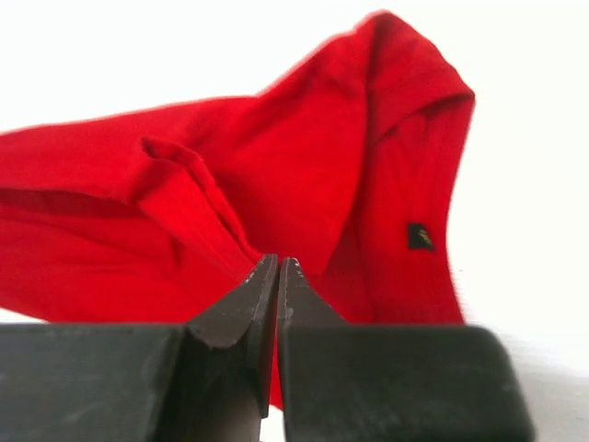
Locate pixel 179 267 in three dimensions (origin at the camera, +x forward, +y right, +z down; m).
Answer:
(0.302, -0.096, 0.034)

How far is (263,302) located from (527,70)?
20.2cm

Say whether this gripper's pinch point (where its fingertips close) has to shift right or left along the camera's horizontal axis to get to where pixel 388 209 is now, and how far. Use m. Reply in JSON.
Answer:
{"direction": "right", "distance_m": 0.067}

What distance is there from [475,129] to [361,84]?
2.99 inches

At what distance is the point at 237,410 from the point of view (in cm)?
6.6

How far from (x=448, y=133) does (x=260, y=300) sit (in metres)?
0.175

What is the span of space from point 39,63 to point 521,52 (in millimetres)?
522

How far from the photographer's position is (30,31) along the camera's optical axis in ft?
1.498

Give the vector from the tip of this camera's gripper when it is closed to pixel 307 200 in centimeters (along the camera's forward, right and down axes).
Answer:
(9.9, 1.5, -3.5)

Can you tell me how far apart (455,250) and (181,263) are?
8.29 inches

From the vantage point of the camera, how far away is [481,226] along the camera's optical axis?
208mm

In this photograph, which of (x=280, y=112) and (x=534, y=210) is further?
(x=280, y=112)

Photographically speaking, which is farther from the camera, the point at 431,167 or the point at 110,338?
the point at 431,167

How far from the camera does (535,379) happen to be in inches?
7.63

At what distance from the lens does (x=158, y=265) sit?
1.010 feet

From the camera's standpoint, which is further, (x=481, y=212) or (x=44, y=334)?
(x=481, y=212)

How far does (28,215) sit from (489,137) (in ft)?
1.286

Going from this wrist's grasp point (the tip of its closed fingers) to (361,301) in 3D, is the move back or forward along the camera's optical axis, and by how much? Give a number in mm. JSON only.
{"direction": "forward", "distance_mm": 84}

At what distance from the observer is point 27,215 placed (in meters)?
0.341

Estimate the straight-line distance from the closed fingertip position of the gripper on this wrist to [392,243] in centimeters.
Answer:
10.5

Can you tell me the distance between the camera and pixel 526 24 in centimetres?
20.0

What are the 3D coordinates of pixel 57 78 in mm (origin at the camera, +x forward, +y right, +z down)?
(426, -284, -177)

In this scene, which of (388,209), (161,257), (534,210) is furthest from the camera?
(161,257)

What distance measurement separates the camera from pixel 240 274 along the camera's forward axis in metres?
0.236

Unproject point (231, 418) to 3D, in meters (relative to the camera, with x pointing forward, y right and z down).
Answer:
(0.066, -0.012, 0.036)

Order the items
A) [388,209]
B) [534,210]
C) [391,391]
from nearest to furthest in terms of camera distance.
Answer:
[391,391] → [534,210] → [388,209]

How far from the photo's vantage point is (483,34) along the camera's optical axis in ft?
0.688
